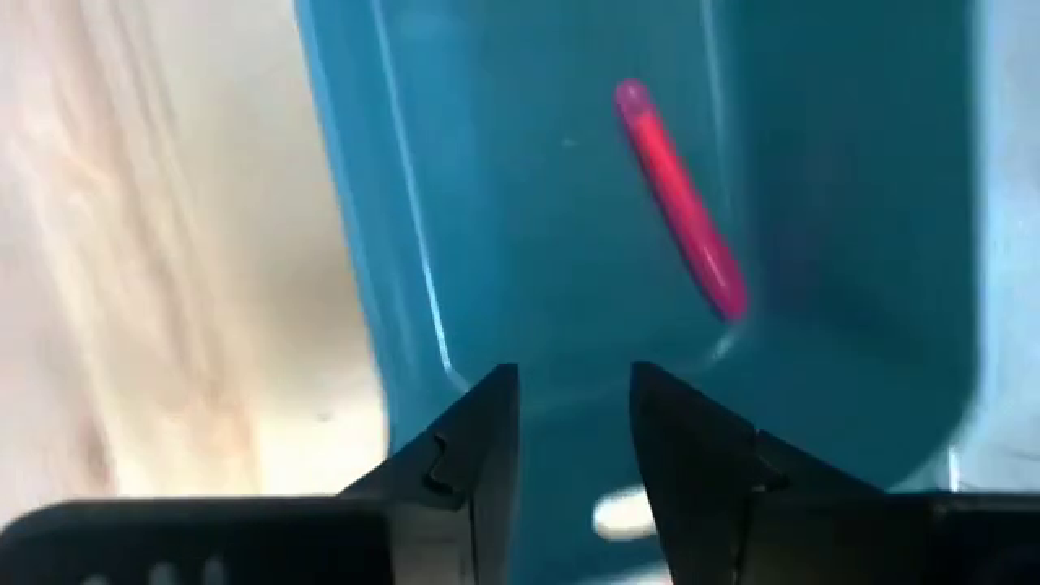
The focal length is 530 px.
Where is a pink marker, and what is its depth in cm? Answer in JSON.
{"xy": [683, 202], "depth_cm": 18.1}
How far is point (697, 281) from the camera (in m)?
0.192
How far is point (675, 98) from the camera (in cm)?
18.1
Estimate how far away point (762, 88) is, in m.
0.173
